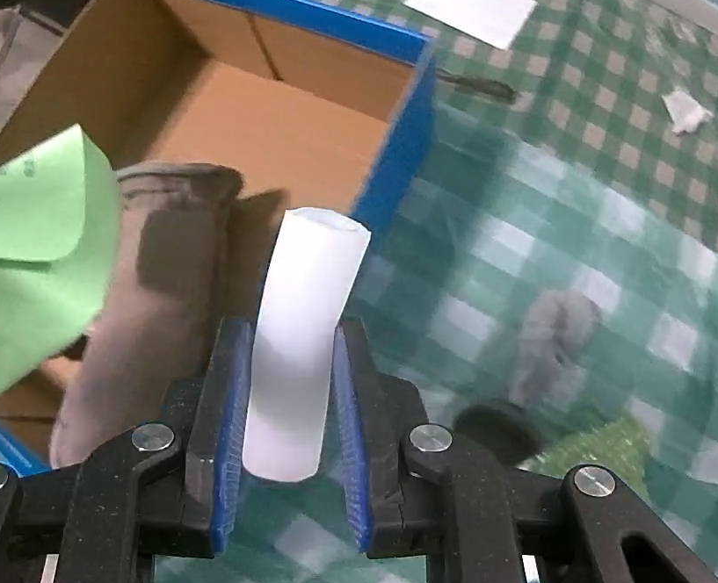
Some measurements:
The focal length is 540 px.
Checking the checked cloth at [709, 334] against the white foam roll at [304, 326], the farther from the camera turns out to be the checked cloth.
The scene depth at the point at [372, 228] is 30.5 cm.
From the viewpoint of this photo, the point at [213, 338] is 32.7 cm away.
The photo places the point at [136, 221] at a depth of 28.2 cm.
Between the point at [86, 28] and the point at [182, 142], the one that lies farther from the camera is the point at [182, 142].
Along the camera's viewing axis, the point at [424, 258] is 34.8 cm out.
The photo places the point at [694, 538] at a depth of 28.8 cm.
